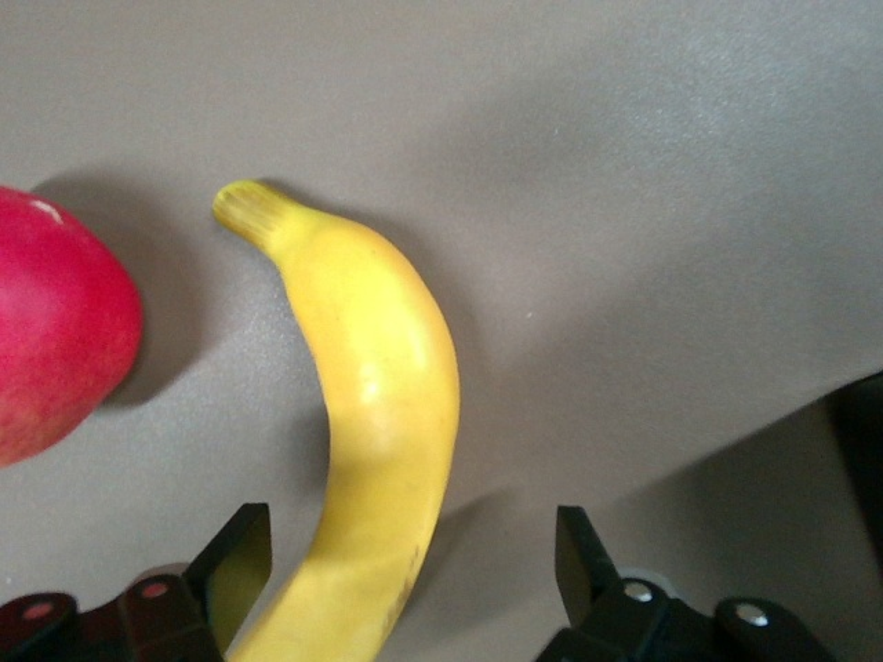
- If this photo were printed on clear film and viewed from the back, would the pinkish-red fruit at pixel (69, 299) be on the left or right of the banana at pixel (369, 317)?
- Right
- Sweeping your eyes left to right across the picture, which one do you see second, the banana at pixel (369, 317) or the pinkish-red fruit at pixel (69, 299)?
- The banana
